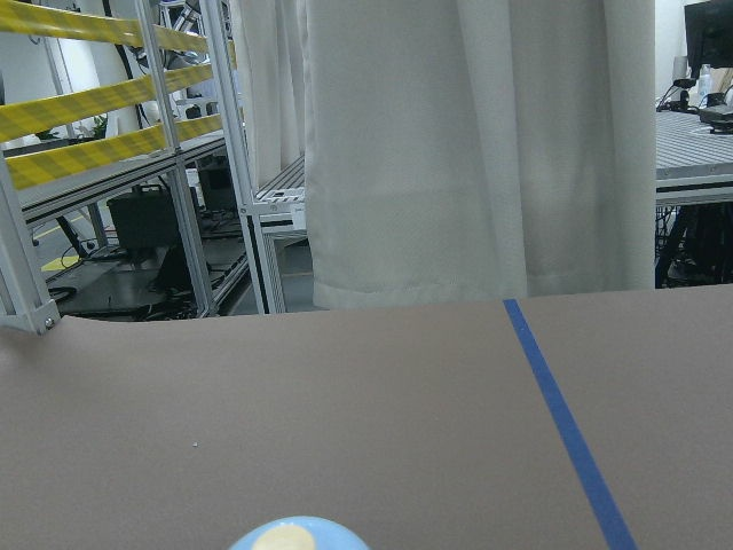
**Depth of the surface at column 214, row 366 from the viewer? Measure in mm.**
373 millimetres.

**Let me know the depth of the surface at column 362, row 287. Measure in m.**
1.038 metres.

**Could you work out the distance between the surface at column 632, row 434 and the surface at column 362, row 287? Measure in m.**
0.791 metres.

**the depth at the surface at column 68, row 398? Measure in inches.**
13.8 inches.

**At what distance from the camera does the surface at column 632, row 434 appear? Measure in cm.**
26.1 centimetres.

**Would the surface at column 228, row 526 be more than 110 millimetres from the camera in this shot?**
Yep.

